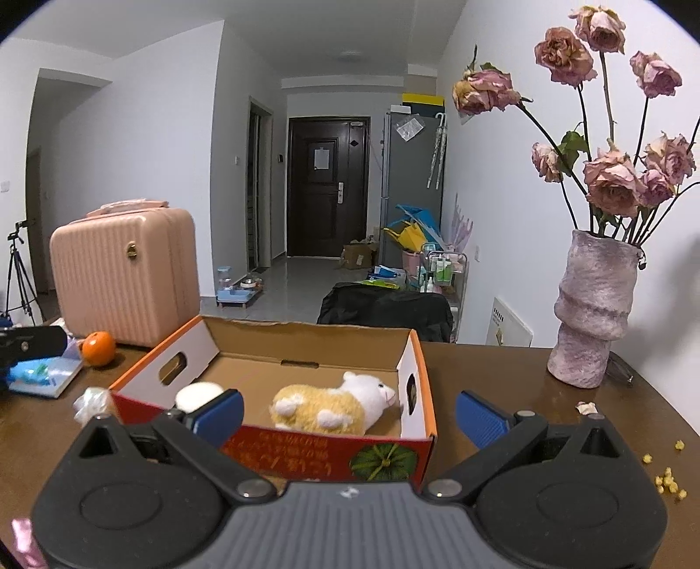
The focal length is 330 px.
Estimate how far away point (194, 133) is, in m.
2.235
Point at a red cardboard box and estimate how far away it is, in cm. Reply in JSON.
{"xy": [256, 358], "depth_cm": 48.9}
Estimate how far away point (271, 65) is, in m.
3.112
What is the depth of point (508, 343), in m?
1.195
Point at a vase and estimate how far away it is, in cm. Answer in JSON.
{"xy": [596, 287], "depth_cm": 36.6}
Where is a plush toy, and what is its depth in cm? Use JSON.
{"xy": [346, 409], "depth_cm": 30.3}
